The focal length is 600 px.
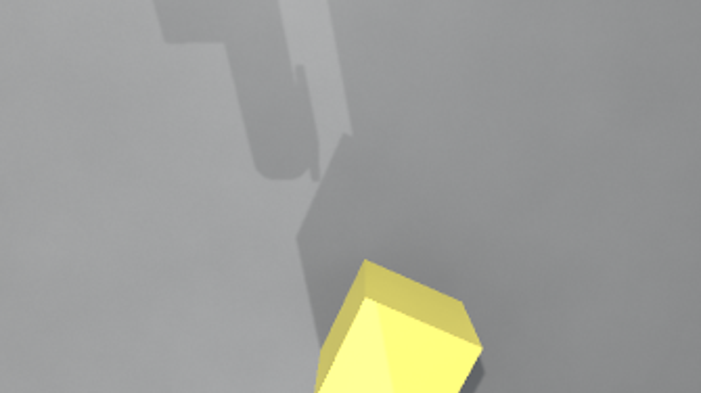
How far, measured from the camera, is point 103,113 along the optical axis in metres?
0.155

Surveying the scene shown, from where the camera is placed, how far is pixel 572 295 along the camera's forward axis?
0.162 meters

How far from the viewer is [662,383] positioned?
166 millimetres

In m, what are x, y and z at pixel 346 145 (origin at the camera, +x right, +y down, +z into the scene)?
(-0.001, -0.013, 0.156)

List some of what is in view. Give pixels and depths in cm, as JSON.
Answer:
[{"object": "cube", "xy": [396, 356], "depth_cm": 13.5}]

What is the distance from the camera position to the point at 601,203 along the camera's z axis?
0.515 feet

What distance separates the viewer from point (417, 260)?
0.528 ft

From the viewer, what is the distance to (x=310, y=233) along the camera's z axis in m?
0.160

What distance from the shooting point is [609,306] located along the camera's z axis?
6.39 inches

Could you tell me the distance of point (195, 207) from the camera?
15.9 centimetres

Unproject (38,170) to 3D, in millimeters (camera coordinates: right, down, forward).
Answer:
(-79, -6, 158)
